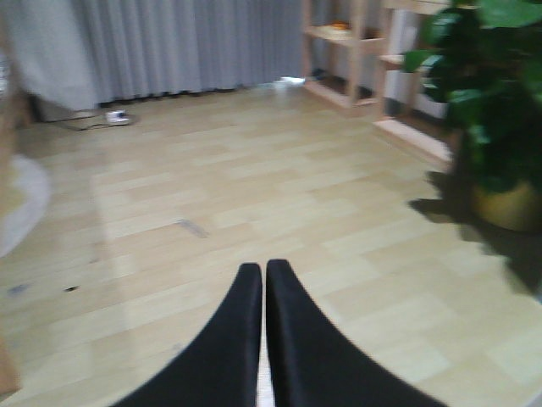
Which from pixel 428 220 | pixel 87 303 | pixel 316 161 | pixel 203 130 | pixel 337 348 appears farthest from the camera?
pixel 203 130

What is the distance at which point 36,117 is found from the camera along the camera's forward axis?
9.478 ft

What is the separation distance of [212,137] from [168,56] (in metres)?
1.018

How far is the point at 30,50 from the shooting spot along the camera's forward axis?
2.667 metres

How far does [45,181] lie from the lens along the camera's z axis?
83.19 inches

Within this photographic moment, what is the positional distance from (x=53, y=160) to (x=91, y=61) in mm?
941

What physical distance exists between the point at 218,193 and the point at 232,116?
1023 millimetres

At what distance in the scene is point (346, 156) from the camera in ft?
7.264

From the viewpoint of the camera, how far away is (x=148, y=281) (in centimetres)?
140.5

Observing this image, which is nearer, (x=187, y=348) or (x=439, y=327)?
(x=187, y=348)

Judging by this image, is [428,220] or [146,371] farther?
[428,220]

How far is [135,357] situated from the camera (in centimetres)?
118.0

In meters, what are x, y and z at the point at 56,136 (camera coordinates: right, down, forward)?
(-1.291, -0.314, 2.646)

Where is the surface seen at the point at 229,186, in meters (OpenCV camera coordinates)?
(-0.157, -0.004, 1.957)

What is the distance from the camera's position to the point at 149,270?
1.461 meters

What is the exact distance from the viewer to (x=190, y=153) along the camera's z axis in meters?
2.268

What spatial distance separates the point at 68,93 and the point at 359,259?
90.77 inches

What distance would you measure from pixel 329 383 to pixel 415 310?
4.337ft

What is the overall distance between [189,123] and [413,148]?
1.345 m

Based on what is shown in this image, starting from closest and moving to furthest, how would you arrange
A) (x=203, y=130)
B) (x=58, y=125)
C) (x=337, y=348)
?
(x=337, y=348) → (x=203, y=130) → (x=58, y=125)

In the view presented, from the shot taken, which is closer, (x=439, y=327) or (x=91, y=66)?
(x=439, y=327)

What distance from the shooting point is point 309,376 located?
74 mm

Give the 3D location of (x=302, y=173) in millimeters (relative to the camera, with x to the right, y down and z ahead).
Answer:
(196, -67, 2060)
